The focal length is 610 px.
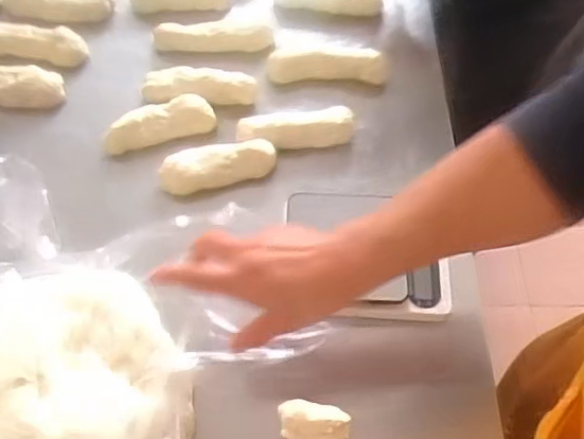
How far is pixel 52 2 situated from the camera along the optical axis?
2.754ft

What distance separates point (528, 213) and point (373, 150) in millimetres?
325

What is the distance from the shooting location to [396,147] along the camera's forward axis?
819 millimetres

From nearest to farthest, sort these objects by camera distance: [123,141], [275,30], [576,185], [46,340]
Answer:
1. [576,185]
2. [46,340]
3. [123,141]
4. [275,30]

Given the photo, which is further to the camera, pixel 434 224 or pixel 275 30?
pixel 275 30

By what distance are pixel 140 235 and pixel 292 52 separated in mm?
336

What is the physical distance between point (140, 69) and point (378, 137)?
327 mm

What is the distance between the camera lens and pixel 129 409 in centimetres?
50.7

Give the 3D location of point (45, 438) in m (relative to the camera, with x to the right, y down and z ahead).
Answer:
(-0.194, 0.172, 0.474)

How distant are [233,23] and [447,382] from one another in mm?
526

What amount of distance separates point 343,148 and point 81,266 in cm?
33.1

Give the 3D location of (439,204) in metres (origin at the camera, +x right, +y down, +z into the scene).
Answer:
(0.109, -0.011, 0.454)

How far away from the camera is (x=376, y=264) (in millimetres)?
464

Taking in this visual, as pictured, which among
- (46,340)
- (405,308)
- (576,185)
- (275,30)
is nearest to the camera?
(576,185)

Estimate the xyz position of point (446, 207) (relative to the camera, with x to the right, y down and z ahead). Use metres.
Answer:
(0.115, -0.009, 0.455)

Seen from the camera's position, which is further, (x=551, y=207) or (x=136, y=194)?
(x=136, y=194)

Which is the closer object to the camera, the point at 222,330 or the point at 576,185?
the point at 576,185

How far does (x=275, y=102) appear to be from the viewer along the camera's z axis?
75.7 centimetres

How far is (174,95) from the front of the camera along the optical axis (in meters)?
0.756

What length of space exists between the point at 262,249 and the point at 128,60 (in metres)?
0.446

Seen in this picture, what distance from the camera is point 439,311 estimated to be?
0.603 metres

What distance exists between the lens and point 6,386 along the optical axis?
49.3 cm

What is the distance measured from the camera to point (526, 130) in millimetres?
435
